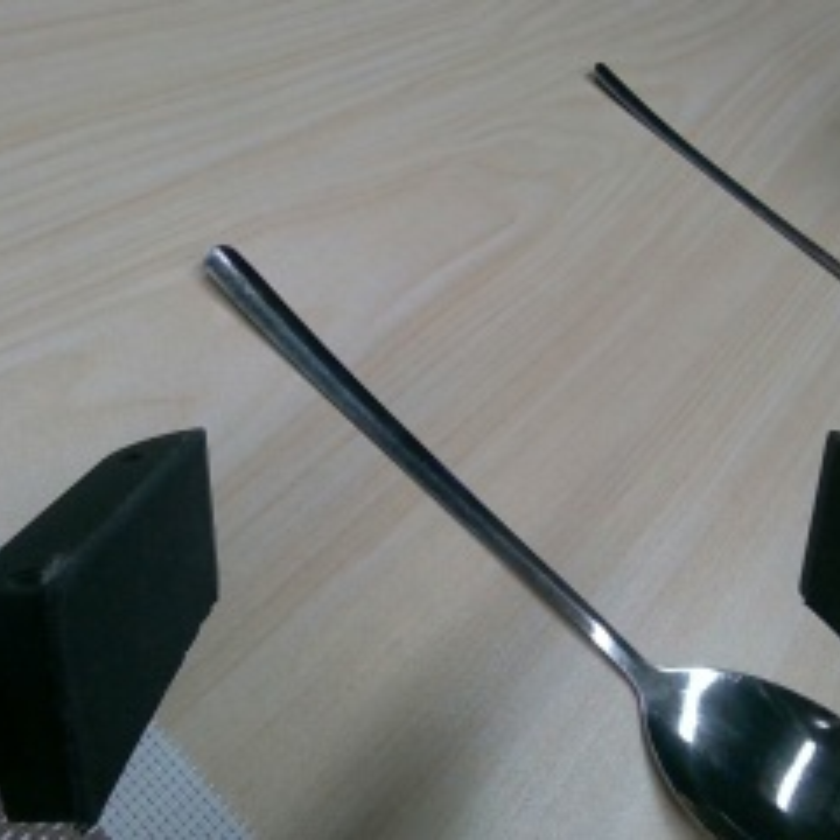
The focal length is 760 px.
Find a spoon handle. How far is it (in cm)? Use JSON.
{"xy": [278, 323], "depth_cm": 17.4}
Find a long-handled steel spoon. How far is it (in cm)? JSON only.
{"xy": [775, 775], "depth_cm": 14.2}
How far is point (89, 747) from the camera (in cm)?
6.7
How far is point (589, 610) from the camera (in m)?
0.158
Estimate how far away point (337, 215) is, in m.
0.202
